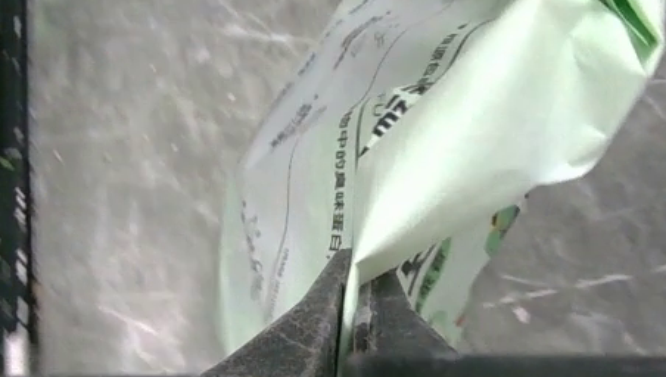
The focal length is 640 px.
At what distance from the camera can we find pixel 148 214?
37.0 cm

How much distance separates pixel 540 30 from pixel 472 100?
1.9 centimetres

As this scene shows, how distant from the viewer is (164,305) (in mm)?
352

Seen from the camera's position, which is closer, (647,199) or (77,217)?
(647,199)

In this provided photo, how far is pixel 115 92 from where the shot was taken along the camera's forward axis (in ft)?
1.30

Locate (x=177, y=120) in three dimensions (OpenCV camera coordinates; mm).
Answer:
(-91, -40, 387)

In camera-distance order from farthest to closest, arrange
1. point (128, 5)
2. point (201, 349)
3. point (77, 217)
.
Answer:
point (128, 5) → point (77, 217) → point (201, 349)

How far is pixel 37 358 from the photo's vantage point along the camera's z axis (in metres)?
0.35

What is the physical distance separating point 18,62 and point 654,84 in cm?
38.6

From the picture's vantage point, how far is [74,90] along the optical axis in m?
0.40

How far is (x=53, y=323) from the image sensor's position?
0.35m

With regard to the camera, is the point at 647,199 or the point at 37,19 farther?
the point at 37,19

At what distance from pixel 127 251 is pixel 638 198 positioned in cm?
28.7

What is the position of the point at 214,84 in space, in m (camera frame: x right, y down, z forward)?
(-0.070, -0.062, 0.392)

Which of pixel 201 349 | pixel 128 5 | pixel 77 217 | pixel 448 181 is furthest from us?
pixel 128 5

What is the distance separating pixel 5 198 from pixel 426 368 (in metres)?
0.39

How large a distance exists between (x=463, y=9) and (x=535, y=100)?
0.09 m

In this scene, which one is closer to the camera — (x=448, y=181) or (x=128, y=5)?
(x=448, y=181)

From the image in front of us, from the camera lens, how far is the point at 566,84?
4.81 inches

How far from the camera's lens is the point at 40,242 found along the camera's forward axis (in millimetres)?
370

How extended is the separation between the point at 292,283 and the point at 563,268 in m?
0.22

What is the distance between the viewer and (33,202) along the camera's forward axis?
38.1 centimetres

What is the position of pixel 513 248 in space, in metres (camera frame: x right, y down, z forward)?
(0.099, 0.033, 0.344)
